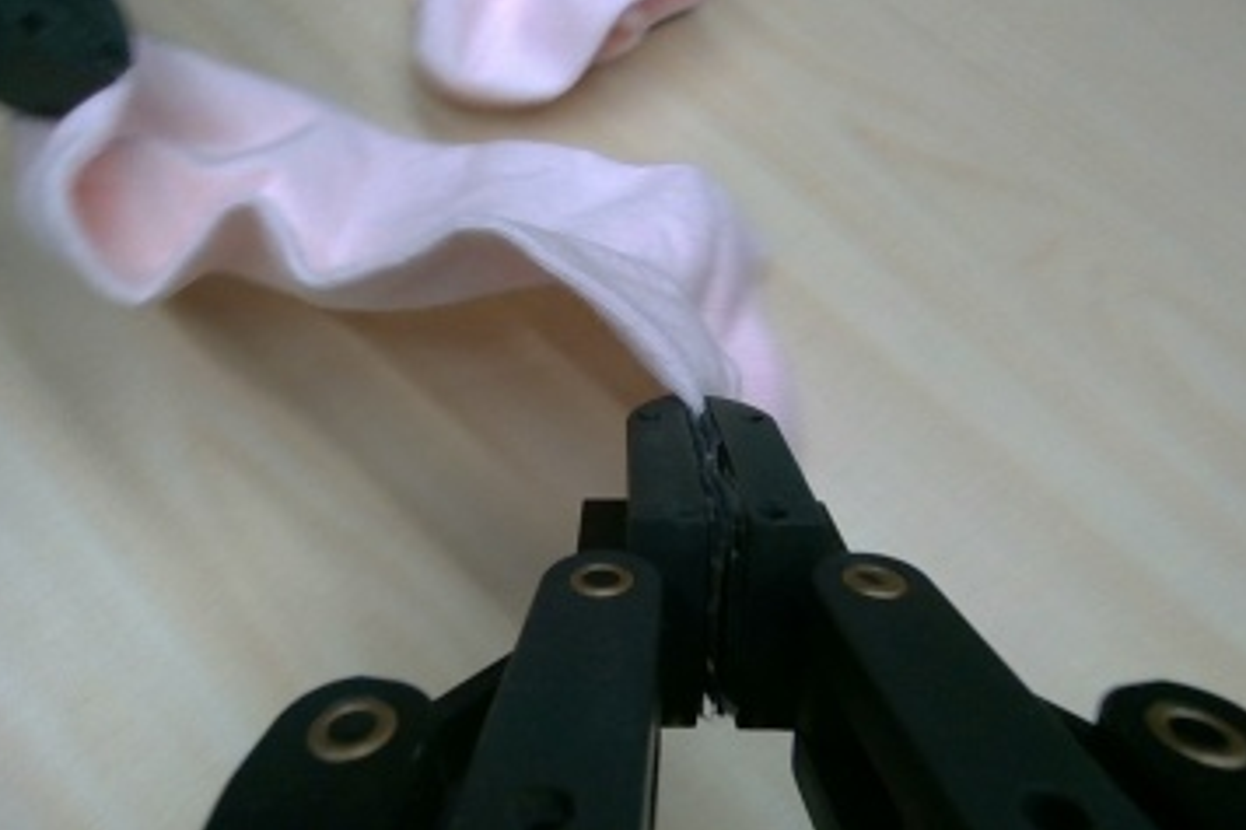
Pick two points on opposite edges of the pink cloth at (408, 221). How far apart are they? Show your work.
Physical span ≈ 13.5 cm
Opposite edges: (21, 151), (751, 283)
Span in the image = √((751 - 21)² + (283 - 151)²) = 742 px
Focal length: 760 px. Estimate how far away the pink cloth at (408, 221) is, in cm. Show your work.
Depth = focal length × physical span / span in the image = 760 × 13.5 / 742 = 13.8 cm
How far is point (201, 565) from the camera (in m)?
0.14
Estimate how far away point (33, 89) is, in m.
0.10
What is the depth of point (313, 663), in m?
0.14
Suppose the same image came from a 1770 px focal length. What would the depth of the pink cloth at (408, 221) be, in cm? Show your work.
Depth = focal length × physical span / span in the image = 1770 × 13.5 / 742 = 32.2 cm
